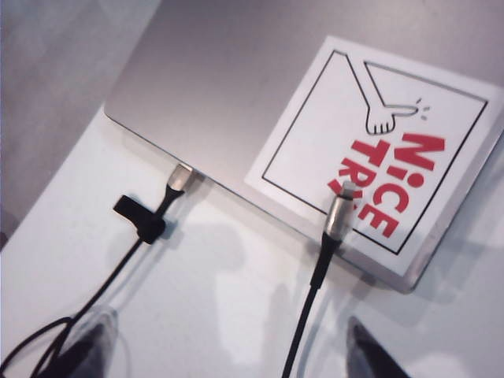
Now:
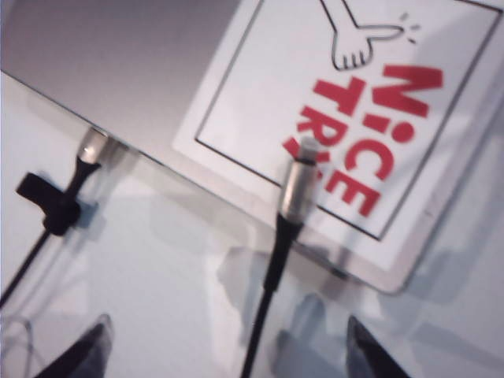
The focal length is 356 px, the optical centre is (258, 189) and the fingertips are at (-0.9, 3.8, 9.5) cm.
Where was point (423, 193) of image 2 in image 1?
[429, 223]
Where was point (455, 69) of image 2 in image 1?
[454, 139]
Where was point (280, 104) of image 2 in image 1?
[326, 155]
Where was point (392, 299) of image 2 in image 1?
[405, 298]
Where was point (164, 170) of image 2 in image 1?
[234, 198]
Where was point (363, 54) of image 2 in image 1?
[388, 125]
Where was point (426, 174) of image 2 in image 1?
[431, 210]
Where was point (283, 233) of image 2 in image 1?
[326, 247]
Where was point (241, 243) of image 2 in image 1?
[292, 254]
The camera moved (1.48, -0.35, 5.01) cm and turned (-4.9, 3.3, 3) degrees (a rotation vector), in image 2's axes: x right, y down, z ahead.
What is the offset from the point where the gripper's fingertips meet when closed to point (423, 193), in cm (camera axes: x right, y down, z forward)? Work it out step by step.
Match in image 1: (429, 223)
Lens distortion: small, but the parallax is too slight for a reliable depth
Depth ≈ 10.6 cm
Right of the camera = (x - centre x) · depth / focal length = (423 - 258) · 10.6 / 356 = 4.9 cm
Down from the camera = (y - centre y) · depth / focal length = (193 - 189) · 10.6 / 356 = 0.1 cm
Offset = (right, down, depth) - fingertips = (4.9, 0.1, 10.6) - (-0.9, 3.8, 9.5) = (5.8, -3.7, 1.1) cm
If I closed now, would that point be between the fingertips? no
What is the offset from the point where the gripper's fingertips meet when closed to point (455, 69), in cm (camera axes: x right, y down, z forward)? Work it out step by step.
Match in image 1: (454, 139)
Lens distortion: small
Corrected for the turn = (454, 139) rotated by (4.9, -3.3, -3) degrees = (427, 100)
Shift in y = 100 - 69 = 31 px
Pixels from centre = 100 - 189 = -89 px
Depth = (focal length · move down - pixels from centre · move ahead) / shift = (356 · (-0.35) - (-89) · 5.01) / 31 = (-124.6 - (-445.89)) / 31 = 321.29 / 31 = 10.4 cm
Right of the camera = (x - centre x) · depth / focal length = (455 - 258) · 10.4 / 356 = 5.8 cm
Down from the camera = (y - centre y) · depth / focal length = (69 - 189) · 10.4 / 356 = -3.5 cm
Offset = (right, down, depth) - fingertips = (5.8, -3.5, 10.4) - (-0.9, 3.8, 9.5) = (6.7, -7.3, 0.9) cm
If I closed now, would that point be between the fingertips? no
